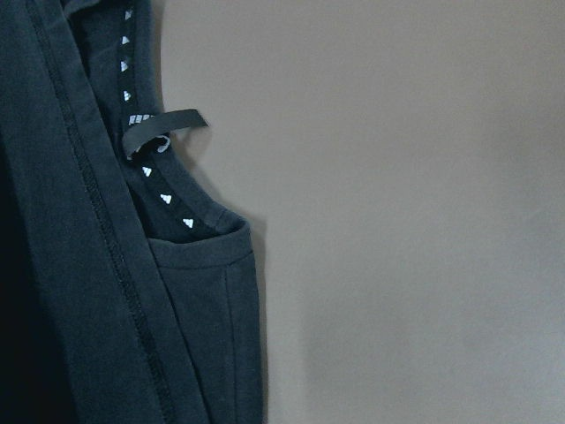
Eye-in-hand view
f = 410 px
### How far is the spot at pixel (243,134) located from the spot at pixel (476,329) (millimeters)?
approx 175 millimeters

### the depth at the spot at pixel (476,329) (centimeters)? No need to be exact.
Its depth is about 22 centimeters.

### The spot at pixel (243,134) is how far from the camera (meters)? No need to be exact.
Approximately 0.26 meters.

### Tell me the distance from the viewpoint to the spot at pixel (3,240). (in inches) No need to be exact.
Somewhere near 9 inches.

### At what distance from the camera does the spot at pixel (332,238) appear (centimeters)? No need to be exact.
About 24 centimeters.

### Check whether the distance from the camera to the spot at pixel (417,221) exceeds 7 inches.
yep

